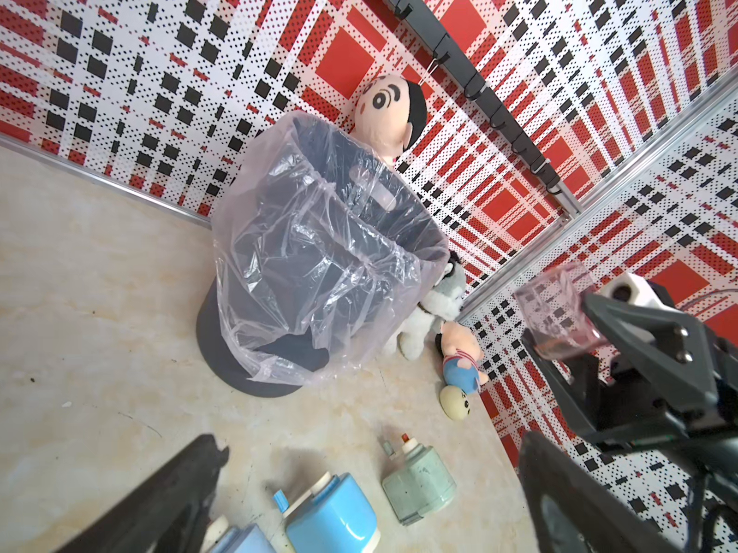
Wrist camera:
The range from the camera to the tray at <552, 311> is 234 mm.
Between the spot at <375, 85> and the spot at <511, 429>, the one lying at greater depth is the spot at <511, 429>.
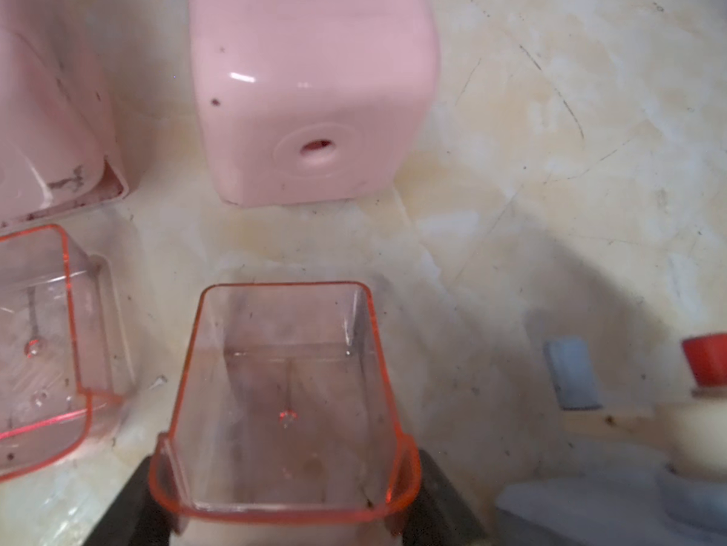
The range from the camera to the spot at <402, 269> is 160 mm.
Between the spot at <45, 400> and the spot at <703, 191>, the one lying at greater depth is the spot at <703, 191>.
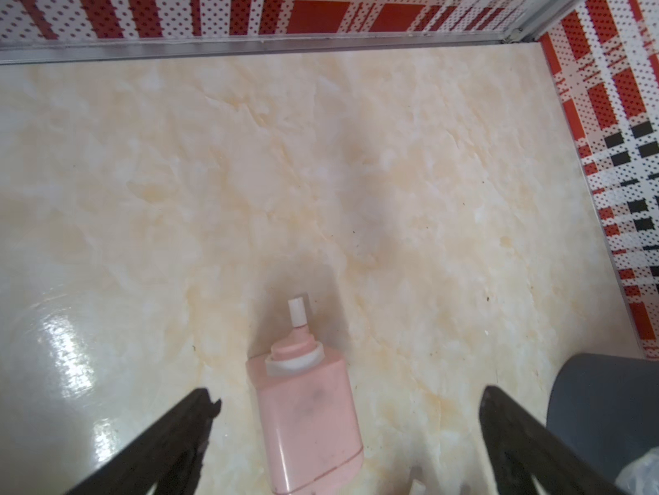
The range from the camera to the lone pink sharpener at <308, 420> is 150 mm.
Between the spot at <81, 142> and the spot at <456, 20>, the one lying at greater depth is the spot at <456, 20>.
